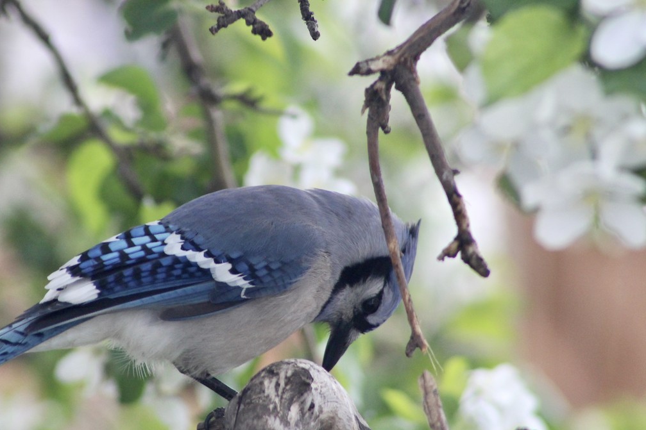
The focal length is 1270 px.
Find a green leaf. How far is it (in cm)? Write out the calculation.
Location: (530, 50)
Edge pixels: (484, 80), (580, 24)
Apparent size = sqrt((580 - 484)**2 + (80 - 24)**2) = 111 px
Actual size ~ 4.3 cm
Depth = focal length * actual size / apparent size = 1270 * 4.3 / 111 = 49.2 cm
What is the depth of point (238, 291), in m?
0.69
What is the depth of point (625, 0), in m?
0.50
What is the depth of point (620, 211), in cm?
53.8
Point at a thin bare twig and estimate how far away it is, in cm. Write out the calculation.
Location: (375, 166)
Edge pixels: (370, 86), (412, 351)
Apparent size = sqrt((412 - 370)**2 + (351 - 86)**2) = 268 px
Actual size ~ 11.0 cm
Depth = focal length * actual size / apparent size = 1270 * 11.0 / 268 = 52.1 cm
